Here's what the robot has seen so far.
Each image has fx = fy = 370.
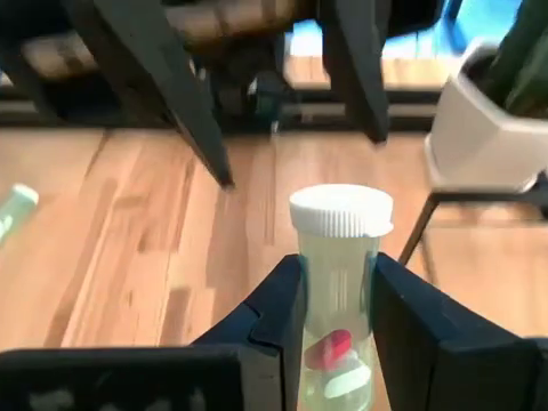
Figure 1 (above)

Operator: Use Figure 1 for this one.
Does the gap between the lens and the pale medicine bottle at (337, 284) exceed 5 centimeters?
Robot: Yes
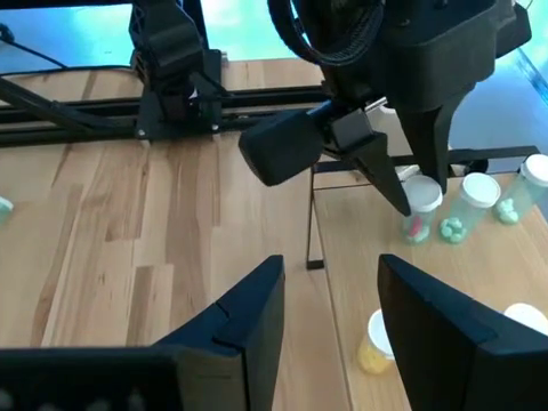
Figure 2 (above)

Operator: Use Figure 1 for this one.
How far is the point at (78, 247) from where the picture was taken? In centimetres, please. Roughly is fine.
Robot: 40 centimeters
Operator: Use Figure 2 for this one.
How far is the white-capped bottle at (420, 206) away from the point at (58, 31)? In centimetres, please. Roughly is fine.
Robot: 80 centimeters
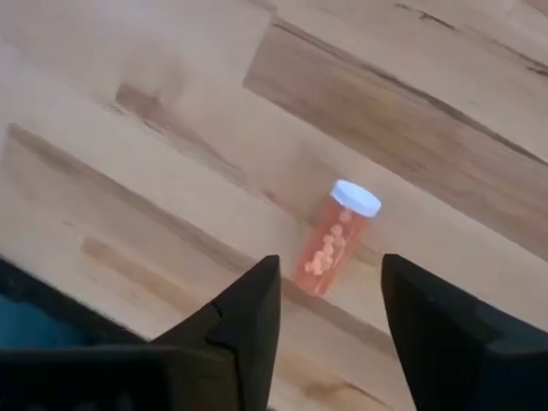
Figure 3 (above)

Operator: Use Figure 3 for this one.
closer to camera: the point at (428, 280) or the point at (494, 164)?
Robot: The point at (428, 280)
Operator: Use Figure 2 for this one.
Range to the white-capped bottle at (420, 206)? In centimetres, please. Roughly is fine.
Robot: 26 centimeters
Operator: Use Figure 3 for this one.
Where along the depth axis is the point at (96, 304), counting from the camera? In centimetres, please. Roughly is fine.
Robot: 26 centimeters
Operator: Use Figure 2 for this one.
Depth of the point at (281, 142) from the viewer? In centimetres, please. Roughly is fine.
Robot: 21 centimeters
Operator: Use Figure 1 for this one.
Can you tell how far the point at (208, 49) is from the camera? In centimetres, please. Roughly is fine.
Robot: 15 centimeters
